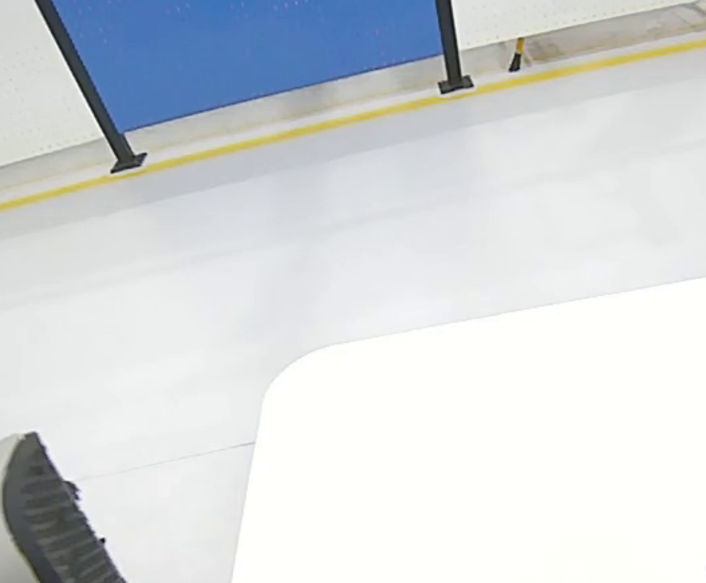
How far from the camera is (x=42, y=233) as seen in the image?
2647 millimetres

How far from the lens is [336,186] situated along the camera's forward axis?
7.685 ft

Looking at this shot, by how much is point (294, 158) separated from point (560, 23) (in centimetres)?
119.7

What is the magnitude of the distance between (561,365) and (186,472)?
1.186 m

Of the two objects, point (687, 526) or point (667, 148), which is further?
point (667, 148)

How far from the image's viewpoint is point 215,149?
292.4 cm

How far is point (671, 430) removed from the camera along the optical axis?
324 mm

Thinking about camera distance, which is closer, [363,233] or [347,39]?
[363,233]

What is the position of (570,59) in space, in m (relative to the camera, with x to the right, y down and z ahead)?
(0.894, -0.947, 2.804)

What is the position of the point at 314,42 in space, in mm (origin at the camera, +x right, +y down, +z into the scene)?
(-142, -954, 2804)

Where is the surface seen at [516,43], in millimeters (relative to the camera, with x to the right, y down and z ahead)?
(685, -1021, 2881)

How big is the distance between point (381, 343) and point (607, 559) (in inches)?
8.65

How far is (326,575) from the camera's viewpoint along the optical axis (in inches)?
12.00

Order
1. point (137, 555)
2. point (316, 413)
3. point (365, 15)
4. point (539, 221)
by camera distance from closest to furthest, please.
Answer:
point (316, 413) → point (137, 555) → point (539, 221) → point (365, 15)

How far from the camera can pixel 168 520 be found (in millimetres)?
1310

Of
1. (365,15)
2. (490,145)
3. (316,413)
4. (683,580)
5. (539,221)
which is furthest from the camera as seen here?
(365,15)

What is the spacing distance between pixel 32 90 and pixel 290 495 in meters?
2.929

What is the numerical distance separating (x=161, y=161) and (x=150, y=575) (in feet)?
6.883

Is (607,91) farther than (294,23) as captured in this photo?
No

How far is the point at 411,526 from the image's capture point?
1.038 ft

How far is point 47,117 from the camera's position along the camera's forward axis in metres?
2.934

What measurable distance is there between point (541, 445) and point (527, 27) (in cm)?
273.4

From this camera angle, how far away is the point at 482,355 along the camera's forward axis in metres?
0.413
